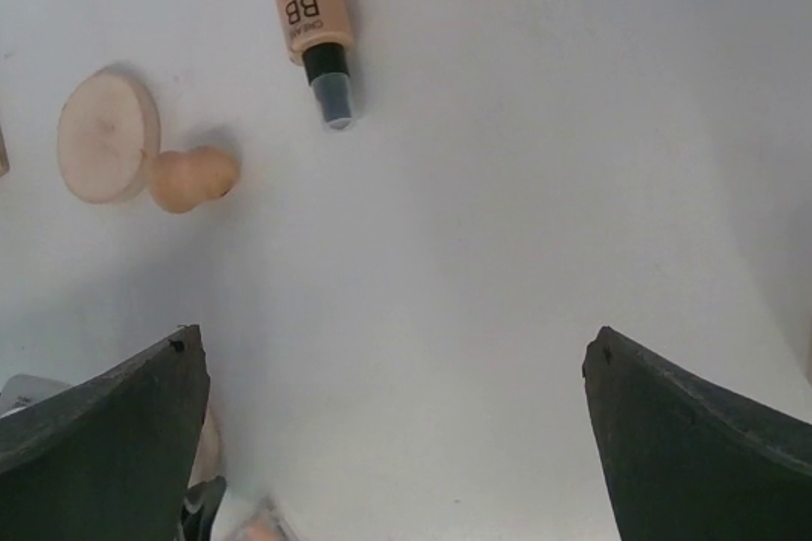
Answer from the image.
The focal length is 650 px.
Prompt: Say someone nudges the round peach powder disc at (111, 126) straight away from the middle of the picture. Would it slide left or right?
Response: Left.

Prompt: Laying a cloth over one half of the frame, right or left, which half leaves the round peach powder disc uncovered?
Response: Right.

Prompt: If pixel rows were numbered from the bottom of the photo upward, which of the tan bottle at (315, 24) or the round peach powder disc would sit on a lower-numbered row?
Response: The round peach powder disc.

